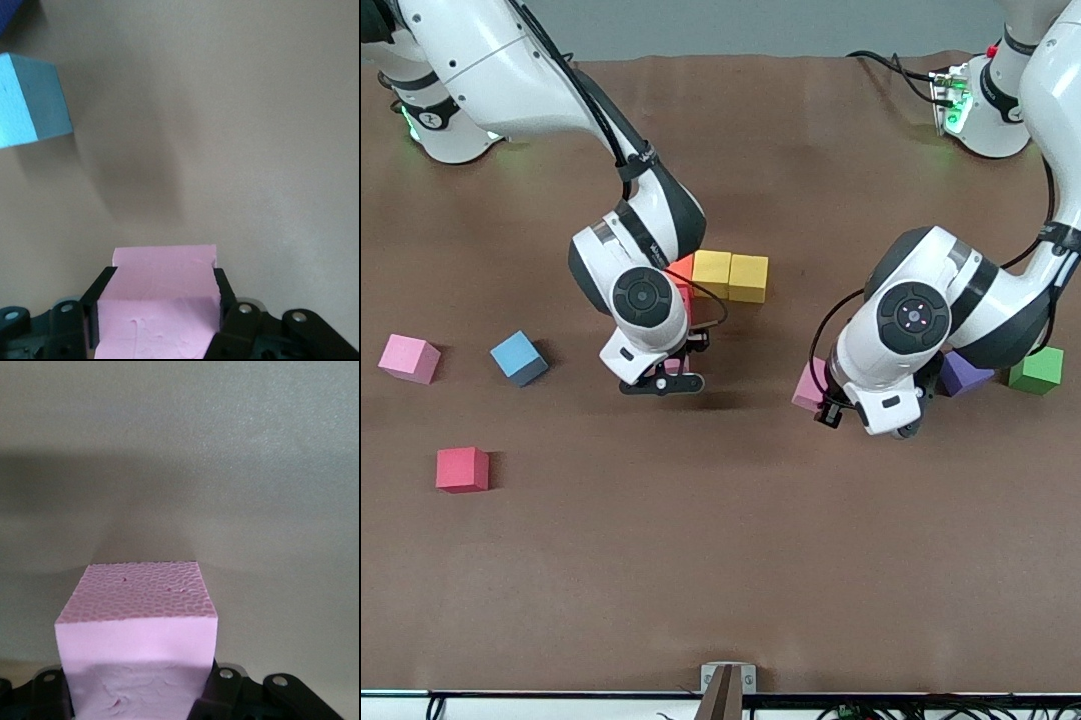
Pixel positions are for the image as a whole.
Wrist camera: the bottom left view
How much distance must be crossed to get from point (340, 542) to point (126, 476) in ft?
0.399

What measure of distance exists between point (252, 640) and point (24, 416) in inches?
6.89

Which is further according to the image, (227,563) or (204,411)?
(227,563)

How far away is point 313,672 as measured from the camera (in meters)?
0.189

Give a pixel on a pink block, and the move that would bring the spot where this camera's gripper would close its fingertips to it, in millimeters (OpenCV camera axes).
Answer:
(136,642), offset (5, -24, -61)

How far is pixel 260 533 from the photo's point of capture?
159 millimetres

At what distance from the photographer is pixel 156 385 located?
133mm

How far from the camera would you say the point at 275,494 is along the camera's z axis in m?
0.153

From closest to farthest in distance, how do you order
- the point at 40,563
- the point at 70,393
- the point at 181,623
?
the point at 181,623, the point at 70,393, the point at 40,563

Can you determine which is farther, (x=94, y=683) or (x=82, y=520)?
(x=82, y=520)

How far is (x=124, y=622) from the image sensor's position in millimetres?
99

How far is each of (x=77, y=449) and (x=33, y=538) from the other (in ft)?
0.174

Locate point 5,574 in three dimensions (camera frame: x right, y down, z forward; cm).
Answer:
(-9.8, 1.9, 15.6)

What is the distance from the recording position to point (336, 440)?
0.147 metres

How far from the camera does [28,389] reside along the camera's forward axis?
0.426 ft

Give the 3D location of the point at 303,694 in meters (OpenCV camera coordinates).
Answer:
(0.043, 0.053, 0.101)

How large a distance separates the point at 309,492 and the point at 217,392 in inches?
2.71

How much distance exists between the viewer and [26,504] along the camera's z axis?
145mm
